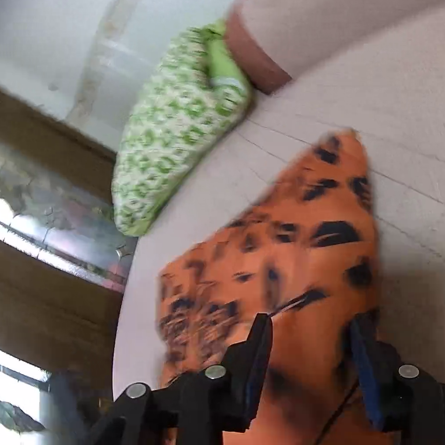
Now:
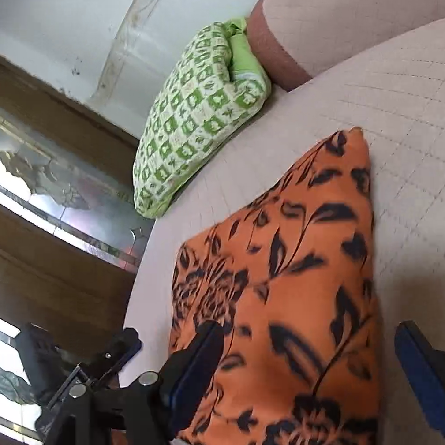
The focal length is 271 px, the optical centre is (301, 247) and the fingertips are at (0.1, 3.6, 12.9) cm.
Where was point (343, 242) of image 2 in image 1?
[347, 267]
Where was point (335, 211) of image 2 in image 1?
[334, 230]
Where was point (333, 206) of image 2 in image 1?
[332, 224]
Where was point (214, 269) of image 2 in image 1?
[202, 298]
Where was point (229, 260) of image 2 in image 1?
[218, 287]
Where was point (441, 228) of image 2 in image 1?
out of view
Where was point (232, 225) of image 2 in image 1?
[217, 247]
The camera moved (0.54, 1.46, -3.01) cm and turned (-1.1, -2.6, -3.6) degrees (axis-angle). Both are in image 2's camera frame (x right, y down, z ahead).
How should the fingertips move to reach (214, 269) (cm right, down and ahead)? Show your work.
Match in image 1: (202, 298)
Lens distortion: too large to triangulate
Depth by eye ≈ 27.5 cm
Right of the camera ≈ -9.2 cm
Down from the camera ≈ 2.3 cm
From the fingertips = (right, down, depth) − fingertips = (-9.2, 2.3, 27.5) − (0.1, 3.6, 12.9) = (-9.3, -1.3, 14.6) cm
Would the fingertips close on that exact spot? no
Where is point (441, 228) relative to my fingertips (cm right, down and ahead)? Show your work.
Match in image 1: out of view, so can't triangulate
Depth by eye ≈ 18.4 cm
Right of the camera ≈ 10.5 cm
Down from the camera ≈ -1.5 cm
From the fingertips = (right, down, depth) − fingertips = (10.5, -1.5, 18.4) − (0.1, 3.6, 12.9) = (10.4, -5.1, 5.5) cm
Would the fingertips close on that exact spot? no
